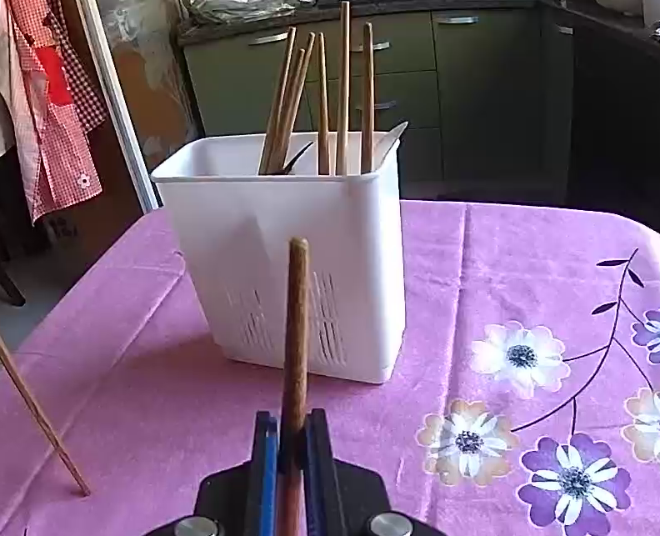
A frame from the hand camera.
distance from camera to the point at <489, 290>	16.4 inches
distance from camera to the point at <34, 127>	45.0 inches
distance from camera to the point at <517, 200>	73.6 inches
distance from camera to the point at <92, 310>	18.5 inches
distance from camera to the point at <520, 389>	12.8 inches
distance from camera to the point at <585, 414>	11.8 inches
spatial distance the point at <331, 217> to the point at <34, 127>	47.5 inches
